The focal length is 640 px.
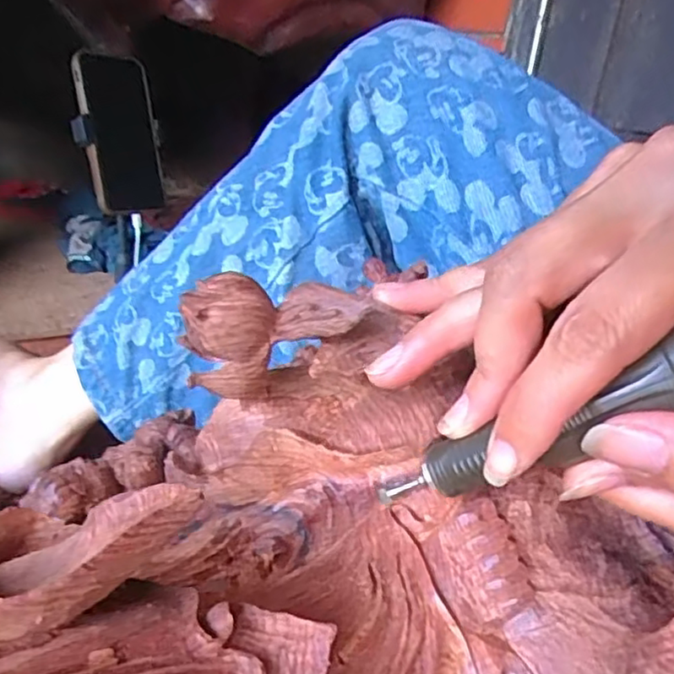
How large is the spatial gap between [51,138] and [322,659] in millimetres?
1421

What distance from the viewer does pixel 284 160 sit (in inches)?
17.44

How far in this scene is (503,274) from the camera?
0.165 m

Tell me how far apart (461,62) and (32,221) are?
996mm

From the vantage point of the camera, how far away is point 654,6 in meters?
0.740

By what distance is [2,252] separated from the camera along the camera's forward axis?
3.503 feet

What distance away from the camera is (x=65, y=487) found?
25.8cm

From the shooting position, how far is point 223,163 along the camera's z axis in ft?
5.081

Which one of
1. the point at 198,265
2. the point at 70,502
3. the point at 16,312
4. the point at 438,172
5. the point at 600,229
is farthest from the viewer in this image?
the point at 16,312

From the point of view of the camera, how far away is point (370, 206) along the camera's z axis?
435mm

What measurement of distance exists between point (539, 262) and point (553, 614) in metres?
0.100

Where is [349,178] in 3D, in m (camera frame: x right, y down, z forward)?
(0.007, -0.099, 0.415)

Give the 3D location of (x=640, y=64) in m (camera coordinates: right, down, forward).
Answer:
(0.343, -0.305, 0.759)

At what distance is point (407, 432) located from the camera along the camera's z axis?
0.688ft

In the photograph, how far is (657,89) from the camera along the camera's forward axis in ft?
2.451

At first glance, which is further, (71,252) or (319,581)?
(71,252)

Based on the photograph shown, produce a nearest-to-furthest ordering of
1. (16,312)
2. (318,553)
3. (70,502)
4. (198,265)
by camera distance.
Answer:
(318,553)
(70,502)
(198,265)
(16,312)

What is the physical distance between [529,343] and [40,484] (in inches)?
7.97

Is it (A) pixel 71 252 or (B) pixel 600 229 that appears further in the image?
(A) pixel 71 252

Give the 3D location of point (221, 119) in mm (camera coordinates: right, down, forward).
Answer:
(-246, -458, 1397)

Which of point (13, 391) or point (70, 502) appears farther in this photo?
point (13, 391)

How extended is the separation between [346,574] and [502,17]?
97.7 centimetres

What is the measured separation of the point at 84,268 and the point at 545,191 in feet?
2.621
